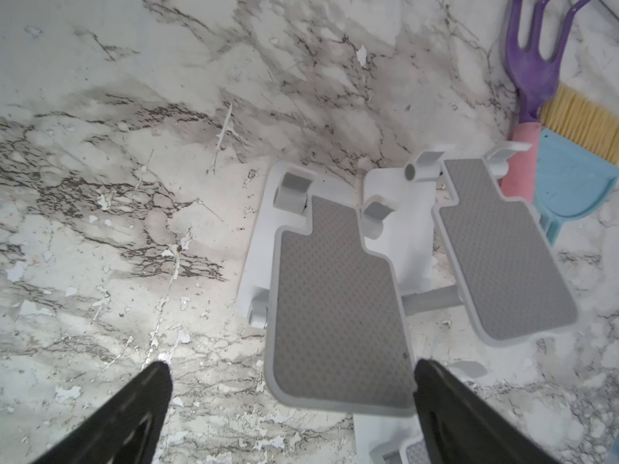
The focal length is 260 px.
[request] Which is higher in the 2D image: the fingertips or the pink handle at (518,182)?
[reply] The pink handle at (518,182)
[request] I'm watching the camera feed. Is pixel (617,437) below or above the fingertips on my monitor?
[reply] Below
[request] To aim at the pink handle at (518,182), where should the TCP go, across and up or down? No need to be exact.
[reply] Right by 199 mm; up by 22 mm
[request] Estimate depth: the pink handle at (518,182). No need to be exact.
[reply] 225 mm
